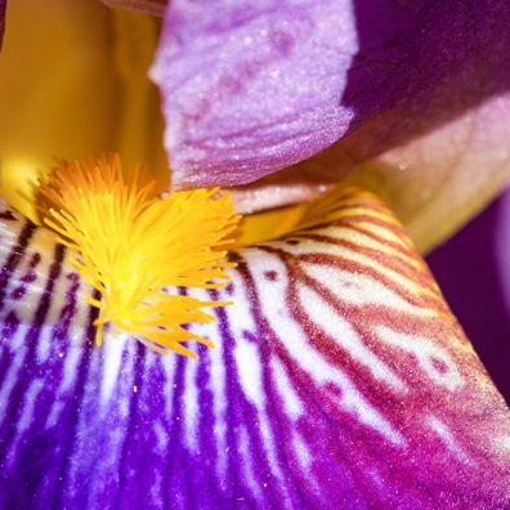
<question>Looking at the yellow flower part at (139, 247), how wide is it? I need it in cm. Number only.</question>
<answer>1.0</answer>
